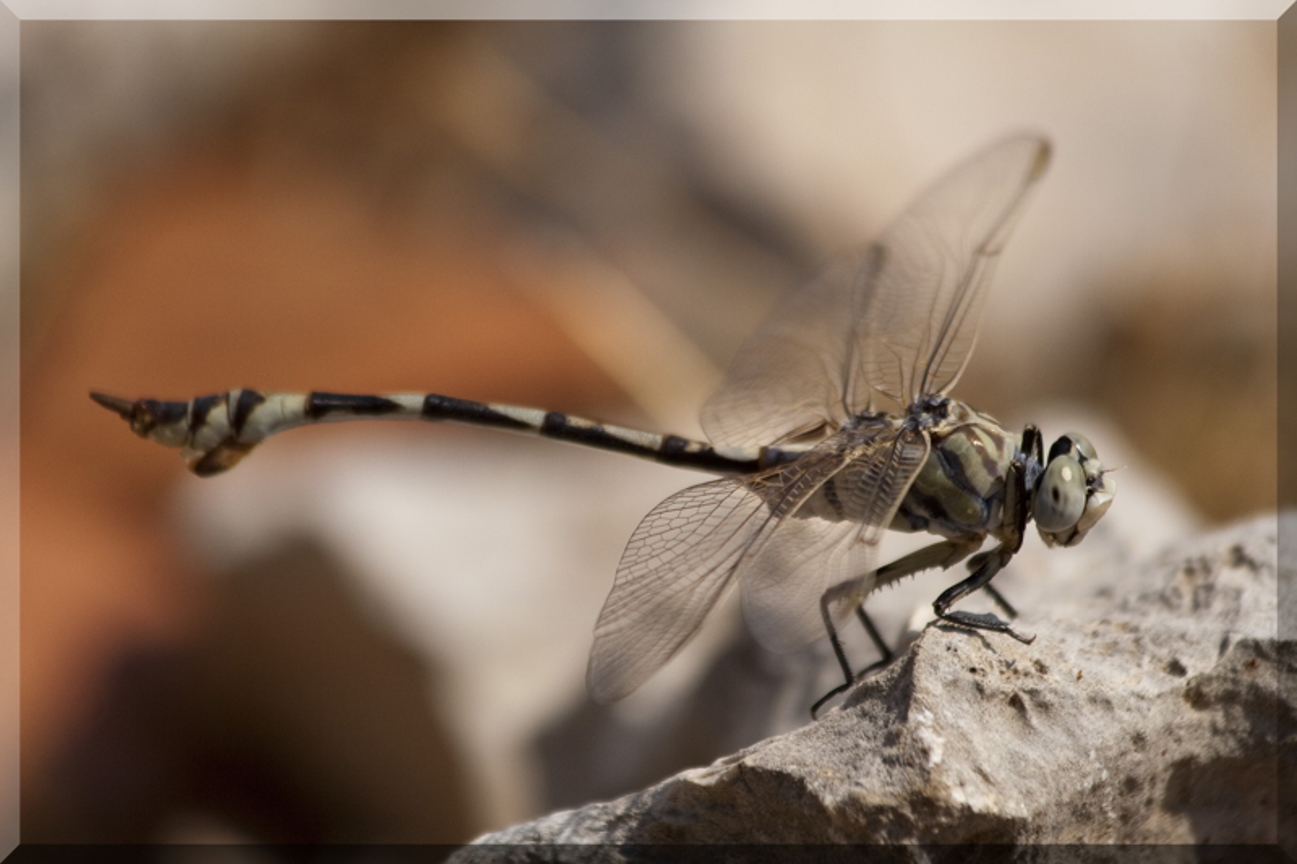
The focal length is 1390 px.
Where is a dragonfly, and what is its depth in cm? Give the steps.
Location: (788, 443)
Edge pixels: (140, 435), (1080, 435)
Size in the image = 1080 - 140 = 940 px
Physical size: about 5.6 cm
Distance from the camera = focal length * physical size / size in the image = 1390 * 5.6 / 940 = 8.3 cm
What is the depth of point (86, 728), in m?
0.100
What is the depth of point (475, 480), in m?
0.112
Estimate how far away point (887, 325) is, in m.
0.087
